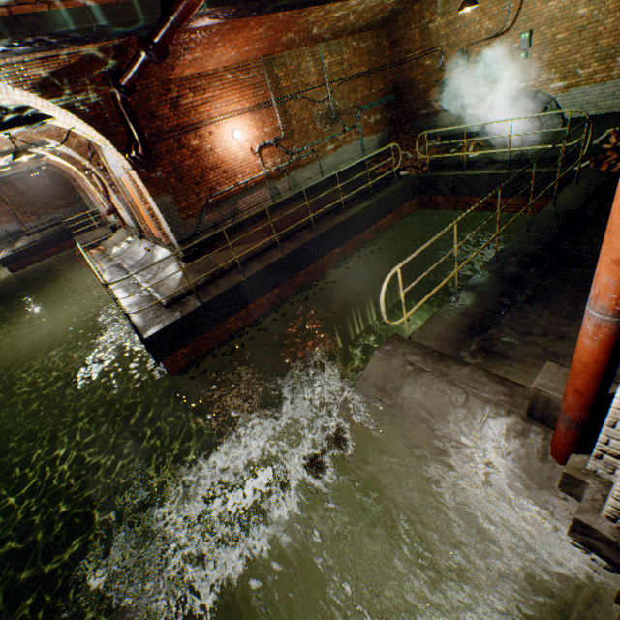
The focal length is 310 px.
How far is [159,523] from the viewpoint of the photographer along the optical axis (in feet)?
28.5

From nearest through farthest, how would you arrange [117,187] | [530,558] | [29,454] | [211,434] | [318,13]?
[530,558] < [318,13] < [211,434] < [117,187] < [29,454]

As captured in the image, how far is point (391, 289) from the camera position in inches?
471

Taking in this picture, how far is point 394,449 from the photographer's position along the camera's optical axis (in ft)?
10.7

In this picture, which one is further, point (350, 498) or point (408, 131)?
point (408, 131)

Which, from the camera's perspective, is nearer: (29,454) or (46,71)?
(46,71)

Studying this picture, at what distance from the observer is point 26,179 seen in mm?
24156

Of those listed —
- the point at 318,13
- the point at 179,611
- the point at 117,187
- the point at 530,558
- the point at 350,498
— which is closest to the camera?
the point at 530,558

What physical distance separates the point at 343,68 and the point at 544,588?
1310 cm

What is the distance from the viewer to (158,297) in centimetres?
805

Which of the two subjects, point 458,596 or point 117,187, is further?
point 117,187

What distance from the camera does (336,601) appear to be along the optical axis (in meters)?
2.59

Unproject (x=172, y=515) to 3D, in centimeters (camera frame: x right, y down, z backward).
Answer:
(-382, 574, -864)

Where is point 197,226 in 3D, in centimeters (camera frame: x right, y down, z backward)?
(-325, -242, -894)

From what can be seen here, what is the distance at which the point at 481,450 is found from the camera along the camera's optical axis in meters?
2.91

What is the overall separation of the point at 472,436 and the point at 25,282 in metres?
31.9

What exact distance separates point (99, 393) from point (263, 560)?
1506cm

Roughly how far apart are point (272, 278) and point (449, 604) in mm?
7010

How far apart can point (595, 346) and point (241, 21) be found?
809 centimetres

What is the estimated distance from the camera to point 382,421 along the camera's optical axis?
3.55 meters

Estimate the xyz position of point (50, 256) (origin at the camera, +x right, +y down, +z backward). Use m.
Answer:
(-20.56, -4.27, -24.59)

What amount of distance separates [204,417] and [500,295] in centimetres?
739

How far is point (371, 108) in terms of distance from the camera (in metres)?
11.6
